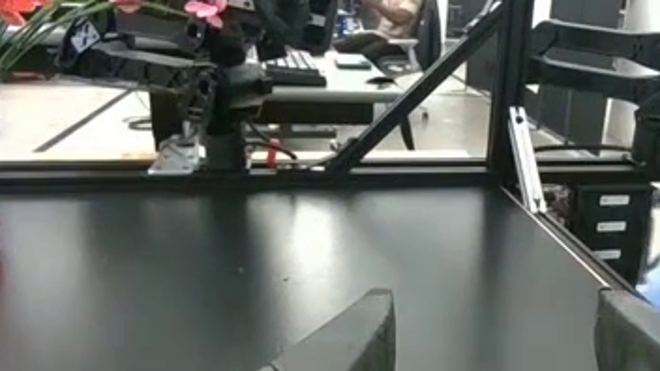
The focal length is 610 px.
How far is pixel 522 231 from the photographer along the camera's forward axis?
633mm

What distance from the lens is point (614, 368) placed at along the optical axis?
8.8 centimetres

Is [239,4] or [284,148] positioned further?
[284,148]

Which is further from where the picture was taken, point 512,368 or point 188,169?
point 188,169

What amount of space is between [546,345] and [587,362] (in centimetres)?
3.2

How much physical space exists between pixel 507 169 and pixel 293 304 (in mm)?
418

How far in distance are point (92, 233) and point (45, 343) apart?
0.20 m

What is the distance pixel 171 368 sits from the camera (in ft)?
1.36

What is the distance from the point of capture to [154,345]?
0.44m

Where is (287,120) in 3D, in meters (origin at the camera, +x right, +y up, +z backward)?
(-0.069, 0.115, -1.120)

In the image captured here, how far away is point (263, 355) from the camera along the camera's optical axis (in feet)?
1.39

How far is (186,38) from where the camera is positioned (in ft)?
2.38

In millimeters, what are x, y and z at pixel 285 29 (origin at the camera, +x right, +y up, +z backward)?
(-38, 148, -598)

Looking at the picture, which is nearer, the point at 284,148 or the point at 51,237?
the point at 51,237

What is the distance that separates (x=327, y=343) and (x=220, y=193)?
67.8 cm

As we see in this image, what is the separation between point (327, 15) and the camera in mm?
610

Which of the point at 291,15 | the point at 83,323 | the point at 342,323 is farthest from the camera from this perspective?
the point at 291,15

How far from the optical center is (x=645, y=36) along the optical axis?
844mm

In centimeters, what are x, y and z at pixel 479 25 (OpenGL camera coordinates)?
(19.0, 20.5, -76.0)

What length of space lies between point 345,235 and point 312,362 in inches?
21.57

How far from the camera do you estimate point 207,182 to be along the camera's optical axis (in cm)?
77.2

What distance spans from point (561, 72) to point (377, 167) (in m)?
0.29

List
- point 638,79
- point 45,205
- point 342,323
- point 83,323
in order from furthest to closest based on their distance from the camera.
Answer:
point 638,79
point 45,205
point 83,323
point 342,323
